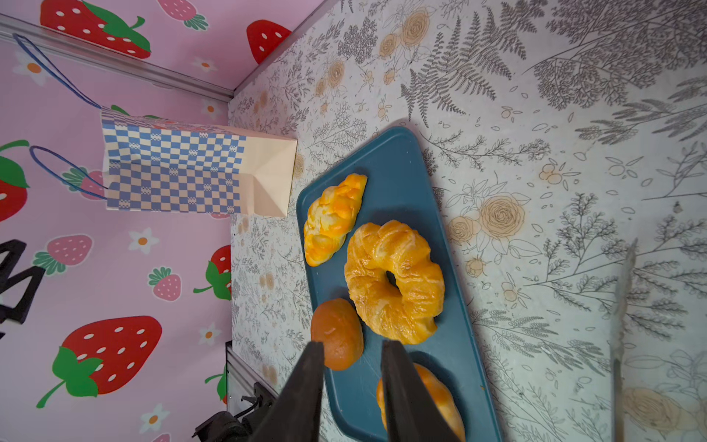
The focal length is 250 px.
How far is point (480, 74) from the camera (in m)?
0.26
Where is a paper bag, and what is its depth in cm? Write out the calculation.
Position in the image: (175, 166)
Edges: (187, 211), (199, 125)
Size in pixels = sqrt((199 - 187)**2 + (211 - 125)**2) = 87 px
Actual size ~ 13.0 cm
Depth = focal length * actual size / size in pixels = 250 * 13.0 / 87 = 37.4 cm
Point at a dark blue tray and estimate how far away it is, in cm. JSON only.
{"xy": [398, 197], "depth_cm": 32.9}
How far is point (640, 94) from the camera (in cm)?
18.3
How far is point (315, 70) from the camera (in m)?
0.46
